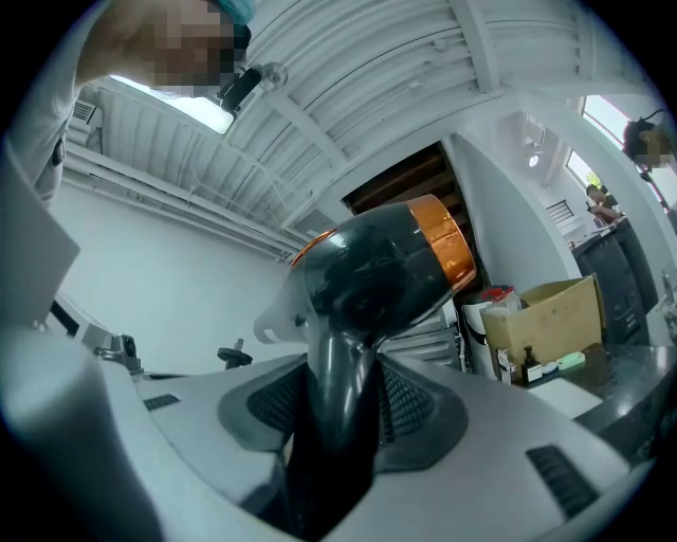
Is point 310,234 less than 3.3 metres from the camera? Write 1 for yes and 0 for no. 1
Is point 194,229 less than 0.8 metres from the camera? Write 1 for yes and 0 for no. 0
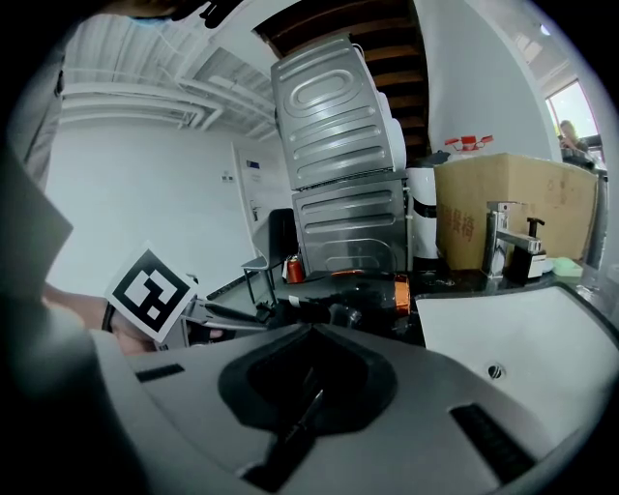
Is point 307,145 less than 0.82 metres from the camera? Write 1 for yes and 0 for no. 1
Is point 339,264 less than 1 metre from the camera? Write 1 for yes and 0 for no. 1
